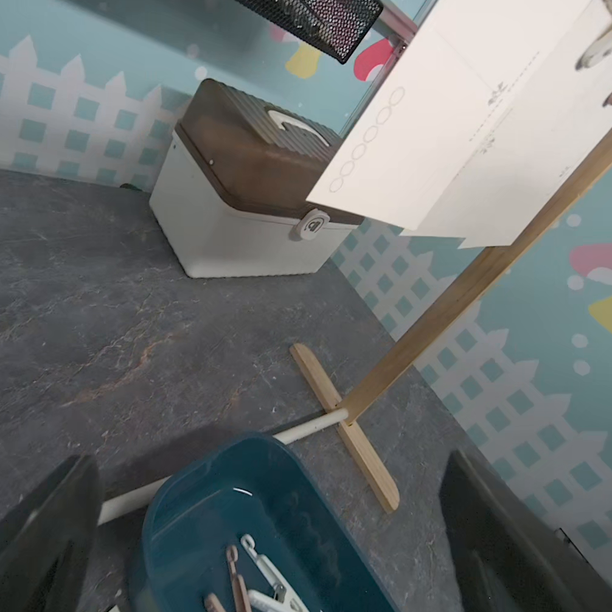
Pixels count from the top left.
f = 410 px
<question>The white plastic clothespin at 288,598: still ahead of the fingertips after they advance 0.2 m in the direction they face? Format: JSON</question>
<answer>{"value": false}</answer>
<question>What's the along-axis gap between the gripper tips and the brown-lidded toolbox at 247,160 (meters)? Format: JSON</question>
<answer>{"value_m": 0.428}</answer>
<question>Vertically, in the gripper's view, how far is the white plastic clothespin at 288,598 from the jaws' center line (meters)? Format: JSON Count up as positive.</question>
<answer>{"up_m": -0.306}</answer>
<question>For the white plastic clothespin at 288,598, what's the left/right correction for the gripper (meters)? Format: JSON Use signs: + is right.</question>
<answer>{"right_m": 0.017}</answer>
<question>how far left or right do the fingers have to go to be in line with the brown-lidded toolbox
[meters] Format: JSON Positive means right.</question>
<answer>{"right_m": -0.023}</answer>
